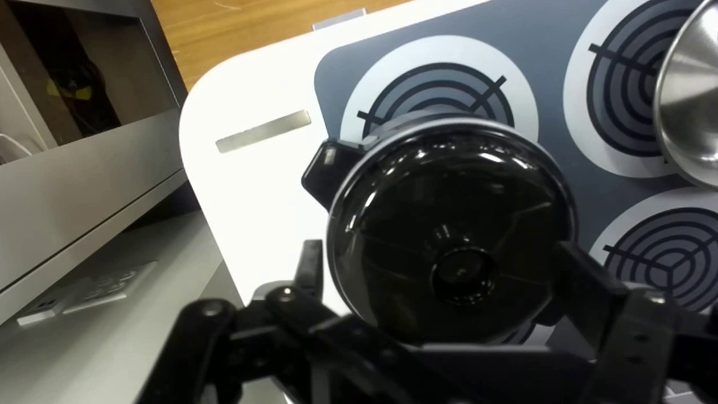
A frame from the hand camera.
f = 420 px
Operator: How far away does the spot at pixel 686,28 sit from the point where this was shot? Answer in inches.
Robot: Somewhere near 8.2 inches.
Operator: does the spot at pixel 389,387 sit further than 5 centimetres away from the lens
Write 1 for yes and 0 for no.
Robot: 1
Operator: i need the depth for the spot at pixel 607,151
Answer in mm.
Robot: I'd say 249 millimetres.
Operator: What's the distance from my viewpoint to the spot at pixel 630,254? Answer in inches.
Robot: Approximately 10.9 inches.
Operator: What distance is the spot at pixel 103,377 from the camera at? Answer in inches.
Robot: The depth is 19.1 inches.
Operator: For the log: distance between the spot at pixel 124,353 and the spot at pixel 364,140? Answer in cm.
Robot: Close to 47.7 centimetres.
